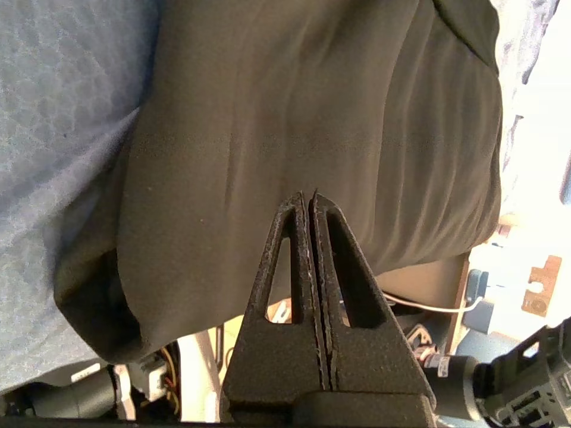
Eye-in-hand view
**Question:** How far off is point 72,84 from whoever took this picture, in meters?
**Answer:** 0.139 m

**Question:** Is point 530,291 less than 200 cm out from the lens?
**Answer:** Yes

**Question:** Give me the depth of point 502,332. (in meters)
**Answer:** 1.209 m

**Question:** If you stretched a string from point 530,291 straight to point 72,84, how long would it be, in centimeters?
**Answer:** 136.7 cm

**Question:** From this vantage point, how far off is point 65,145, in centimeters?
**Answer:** 14.1 cm

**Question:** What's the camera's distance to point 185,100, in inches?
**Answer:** 5.8 in

